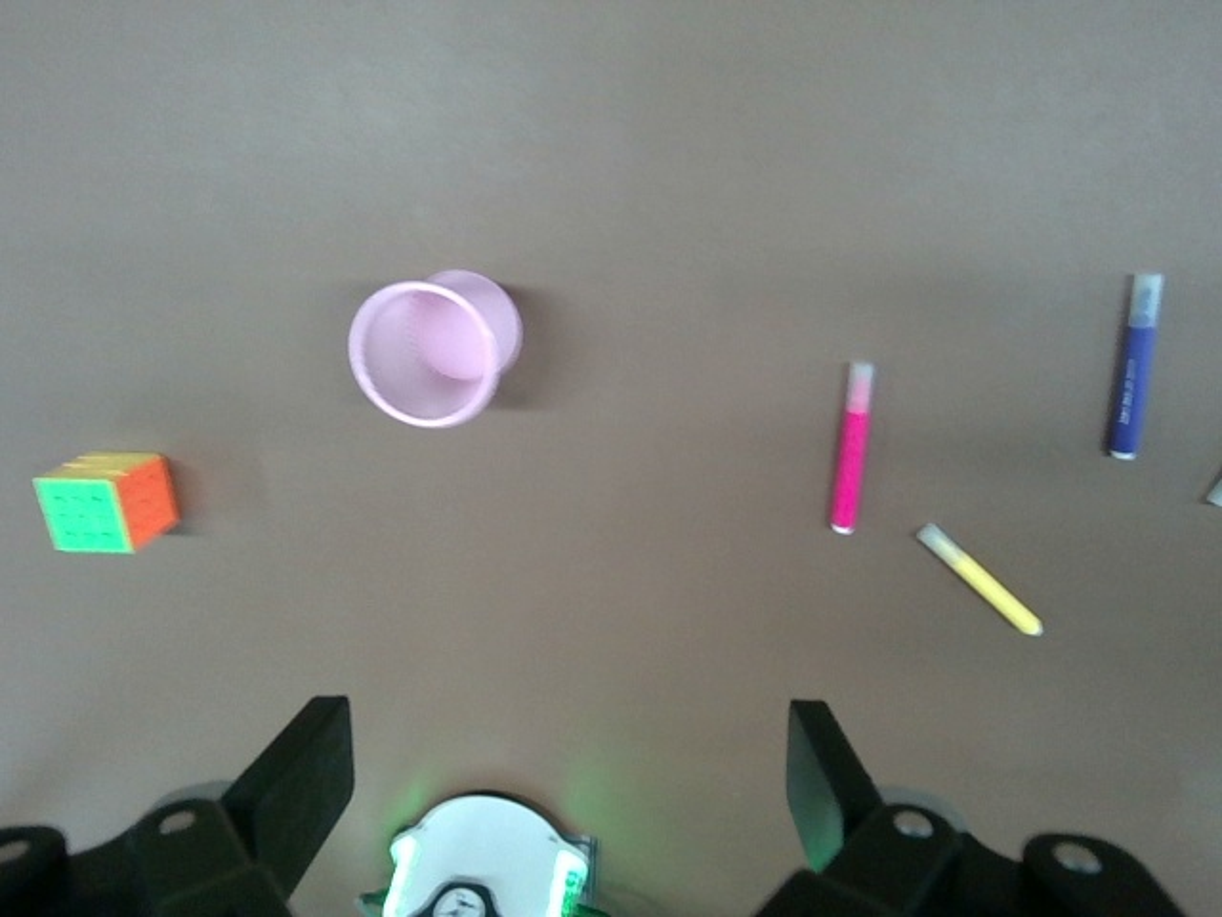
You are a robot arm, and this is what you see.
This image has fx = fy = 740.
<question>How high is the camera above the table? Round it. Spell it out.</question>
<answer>twenty-one inches</answer>
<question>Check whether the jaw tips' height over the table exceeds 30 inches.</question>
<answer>no</answer>
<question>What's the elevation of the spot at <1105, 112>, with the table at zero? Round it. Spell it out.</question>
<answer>zero inches</answer>
